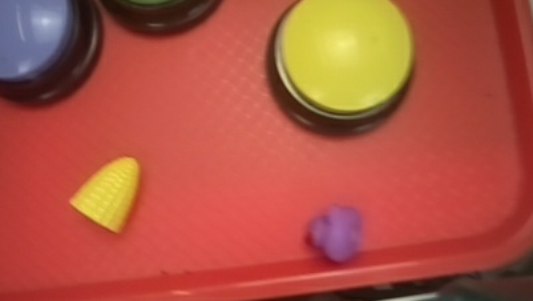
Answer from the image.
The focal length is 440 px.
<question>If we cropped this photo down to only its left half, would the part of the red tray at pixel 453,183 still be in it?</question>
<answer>No.</answer>
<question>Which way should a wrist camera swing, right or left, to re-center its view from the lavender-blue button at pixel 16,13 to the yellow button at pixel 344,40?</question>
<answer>Right.</answer>
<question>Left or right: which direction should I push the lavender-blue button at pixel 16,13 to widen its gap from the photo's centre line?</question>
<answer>Left.</answer>
